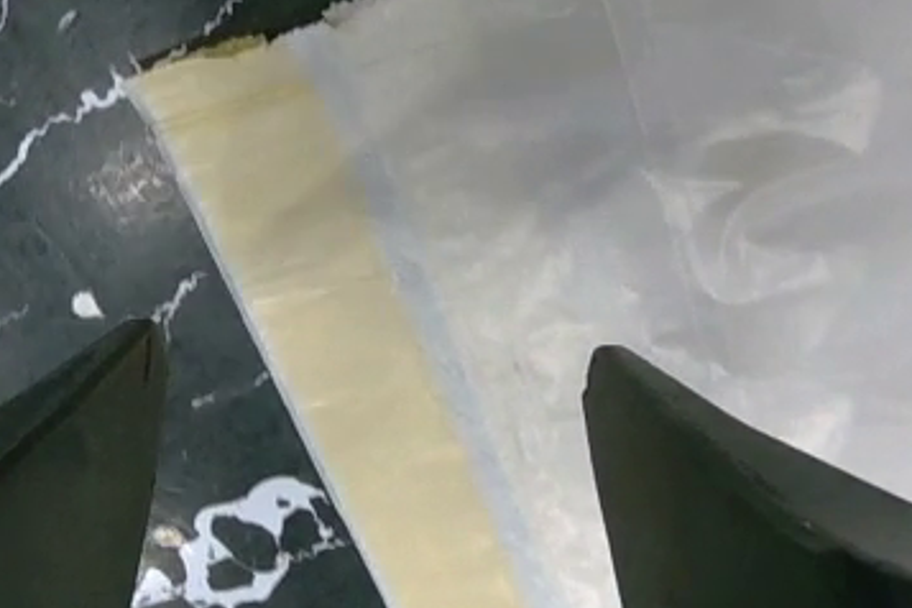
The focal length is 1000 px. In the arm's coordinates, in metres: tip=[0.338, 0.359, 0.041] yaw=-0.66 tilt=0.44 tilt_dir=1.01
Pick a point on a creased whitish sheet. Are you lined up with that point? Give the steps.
Creased whitish sheet: pixel (816, 131)
Spot straight below the gripper: (373, 272)
Gap right in the picture ≈ 0.072 m
Gap up in the picture ≈ 0.027 m
Picture right, in the arm's axes = (cos(yaw), sin(yaw)) = (cos(-0.66), sin(-0.66)) = (0.790, -0.613)
Picture up, in the arm's axes = (-sin(yaw), cos(yaw)) = (0.613, 0.790)
Move = gap right × picture right + gap up × picture up = 0.072 × (0.790, -0.613) + 0.027 × (0.613, 0.790) = (0.073, -0.023) m
Goal = tip + move = (0.338, 0.359) + (0.073, -0.023) = (0.411, 0.336) m
Distance to move = √(0.073² + (-0.023)²) = 0.077 m
Lined up (within 0.02 m)? 0.077 ≥ 0.02, so no
